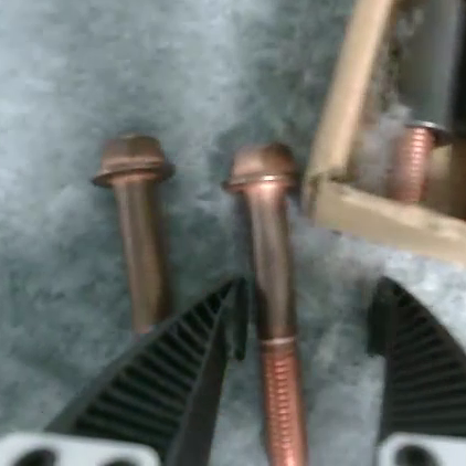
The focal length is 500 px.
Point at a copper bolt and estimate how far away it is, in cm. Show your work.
Pixel: (134, 162)
Edge pixels: (130, 298), (133, 135)
Size in pixels = sqrt((133 - 130)**2 + (298 - 135)**2) = 163 px
Physical size ~ 4.0 cm
Depth = focal length * physical size / size in pixels = 500 * 4.0 / 163 = 12.3 cm
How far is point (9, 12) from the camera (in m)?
0.144
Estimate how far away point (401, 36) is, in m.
0.123
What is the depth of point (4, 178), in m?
0.133
